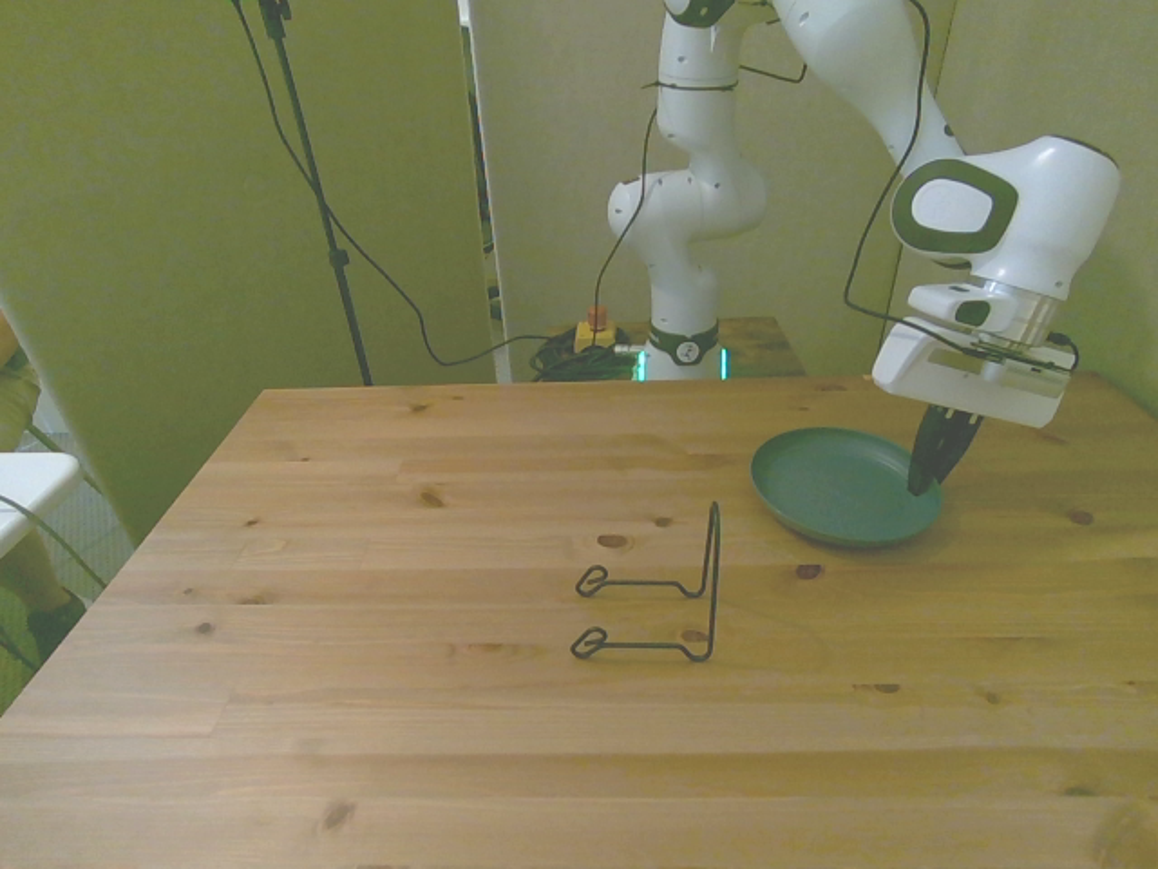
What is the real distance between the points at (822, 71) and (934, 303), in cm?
28.2
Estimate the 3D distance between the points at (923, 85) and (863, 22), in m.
0.113
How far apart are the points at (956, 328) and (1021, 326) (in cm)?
5.5
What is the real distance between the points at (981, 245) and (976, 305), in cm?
5.7
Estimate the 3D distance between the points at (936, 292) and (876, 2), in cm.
28.7
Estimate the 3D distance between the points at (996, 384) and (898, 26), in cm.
36.6
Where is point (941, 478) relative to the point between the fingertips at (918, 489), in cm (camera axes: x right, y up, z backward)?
1.7, 1.2, 1.5
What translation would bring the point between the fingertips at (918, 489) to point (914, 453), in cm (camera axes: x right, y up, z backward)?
-0.9, 3.9, 1.0
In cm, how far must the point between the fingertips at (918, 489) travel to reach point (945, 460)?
4.2
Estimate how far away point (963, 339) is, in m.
0.652
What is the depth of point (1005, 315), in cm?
63.7
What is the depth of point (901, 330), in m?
0.673
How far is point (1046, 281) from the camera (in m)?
0.626
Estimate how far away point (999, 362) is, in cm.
68.1
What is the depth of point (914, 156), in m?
0.772
